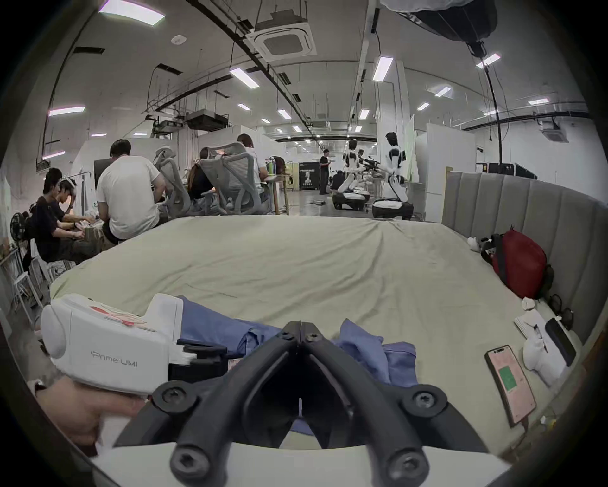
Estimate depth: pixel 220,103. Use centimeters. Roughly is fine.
Roughly 542 centimeters from the viewpoint.
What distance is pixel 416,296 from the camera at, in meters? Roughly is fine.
It's roughly 0.35 meters from the lens.
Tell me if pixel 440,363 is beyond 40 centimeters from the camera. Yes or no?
no
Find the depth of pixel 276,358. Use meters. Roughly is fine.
Its depth is about 0.07 meters.
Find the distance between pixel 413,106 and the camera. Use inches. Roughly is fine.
Somewhere near 183 inches.
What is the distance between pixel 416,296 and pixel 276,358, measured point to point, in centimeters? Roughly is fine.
It comes to 39 centimeters.
